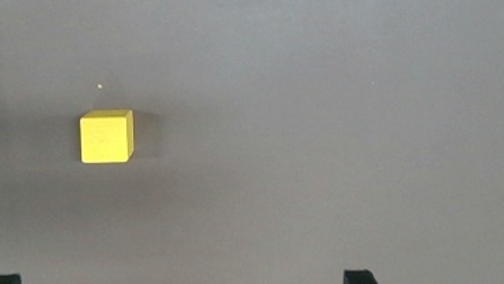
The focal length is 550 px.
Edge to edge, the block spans 53 mm.
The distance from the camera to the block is 565 mm.
